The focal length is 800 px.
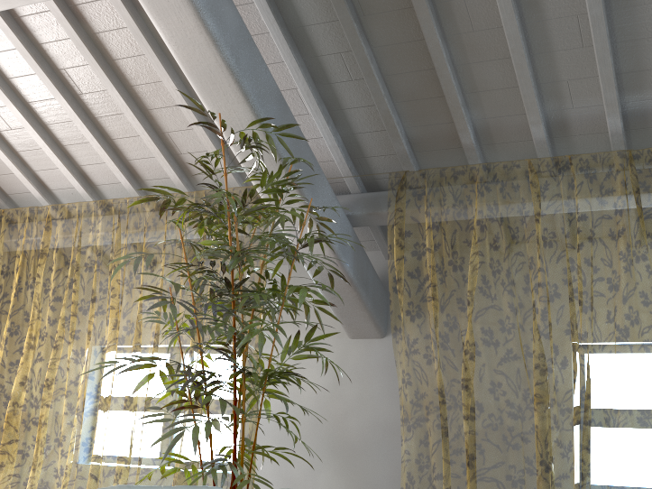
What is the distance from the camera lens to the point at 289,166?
453 cm

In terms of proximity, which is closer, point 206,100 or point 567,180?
point 206,100

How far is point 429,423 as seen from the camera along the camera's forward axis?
10.3 m

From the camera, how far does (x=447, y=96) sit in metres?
4.49

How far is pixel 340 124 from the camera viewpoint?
16.3 feet

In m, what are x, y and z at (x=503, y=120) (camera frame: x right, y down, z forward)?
(1.04, -0.73, 4.60)

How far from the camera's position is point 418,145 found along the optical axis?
494 centimetres

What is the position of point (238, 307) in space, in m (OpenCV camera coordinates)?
(-0.40, 0.29, 3.71)

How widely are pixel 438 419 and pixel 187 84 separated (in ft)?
23.5

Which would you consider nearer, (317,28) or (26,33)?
(317,28)

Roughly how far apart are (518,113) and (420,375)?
6.99 meters

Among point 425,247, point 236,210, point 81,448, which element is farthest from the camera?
point 81,448

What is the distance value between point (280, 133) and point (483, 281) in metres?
7.51

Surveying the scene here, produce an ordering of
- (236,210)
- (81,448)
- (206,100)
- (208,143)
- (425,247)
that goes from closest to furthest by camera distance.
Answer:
(236,210) → (206,100) → (208,143) → (425,247) → (81,448)

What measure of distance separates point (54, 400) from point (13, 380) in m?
1.14

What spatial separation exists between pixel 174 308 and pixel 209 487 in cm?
105

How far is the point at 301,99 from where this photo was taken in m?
4.88

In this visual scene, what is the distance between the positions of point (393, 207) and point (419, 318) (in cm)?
167

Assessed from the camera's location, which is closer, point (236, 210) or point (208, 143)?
point (236, 210)

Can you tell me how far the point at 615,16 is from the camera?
3893mm

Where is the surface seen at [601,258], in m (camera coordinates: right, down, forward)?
(3.65, 0.19, 10.42)

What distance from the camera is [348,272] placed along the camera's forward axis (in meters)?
5.19

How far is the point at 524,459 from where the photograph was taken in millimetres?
9099
